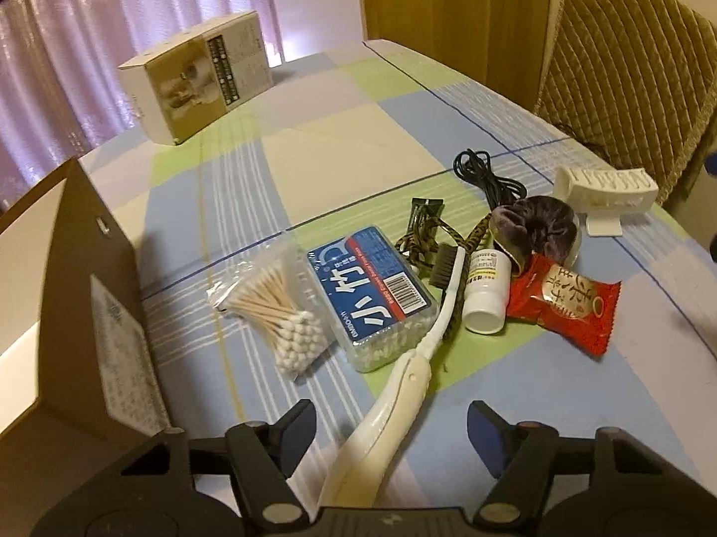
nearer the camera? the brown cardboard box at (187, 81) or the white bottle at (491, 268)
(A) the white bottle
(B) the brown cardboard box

(A)

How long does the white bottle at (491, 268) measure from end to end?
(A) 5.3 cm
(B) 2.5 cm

(A)

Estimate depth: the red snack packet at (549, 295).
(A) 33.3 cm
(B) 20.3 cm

(B)

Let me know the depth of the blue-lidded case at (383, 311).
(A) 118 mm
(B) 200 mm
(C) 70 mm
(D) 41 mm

(B)

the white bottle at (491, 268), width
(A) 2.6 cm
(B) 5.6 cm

(A)

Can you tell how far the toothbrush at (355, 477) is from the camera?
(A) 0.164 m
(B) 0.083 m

(A)

